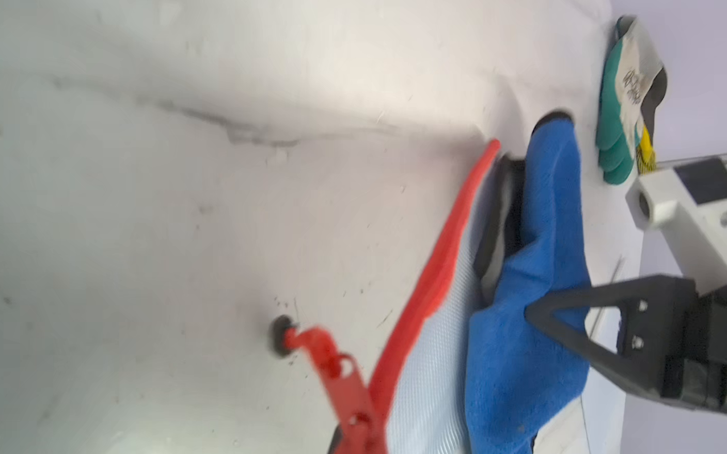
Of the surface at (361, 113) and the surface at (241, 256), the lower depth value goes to the surface at (241, 256).
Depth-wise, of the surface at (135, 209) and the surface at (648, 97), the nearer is the surface at (135, 209).
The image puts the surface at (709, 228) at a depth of nine inches.
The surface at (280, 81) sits six inches from the camera.
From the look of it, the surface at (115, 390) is four inches from the camera.
